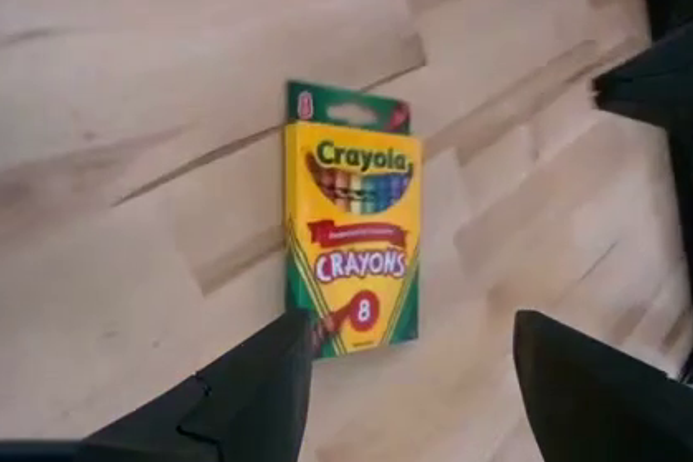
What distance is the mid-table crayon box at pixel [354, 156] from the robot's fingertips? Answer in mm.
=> 131 millimetres
